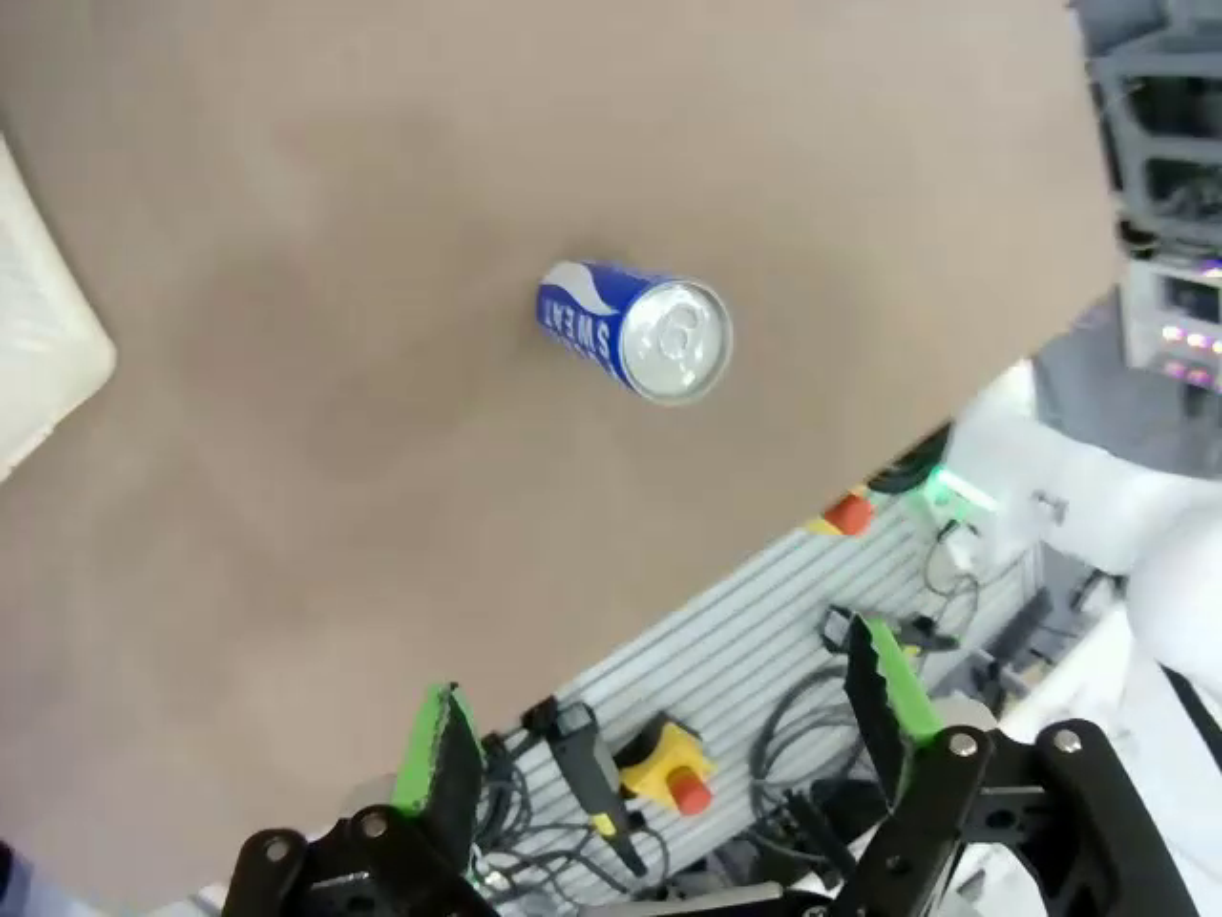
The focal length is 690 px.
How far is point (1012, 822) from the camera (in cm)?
8.2
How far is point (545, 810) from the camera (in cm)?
68.5
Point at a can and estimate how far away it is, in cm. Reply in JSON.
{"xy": [655, 329], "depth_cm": 27.8}
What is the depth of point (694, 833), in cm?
81.2
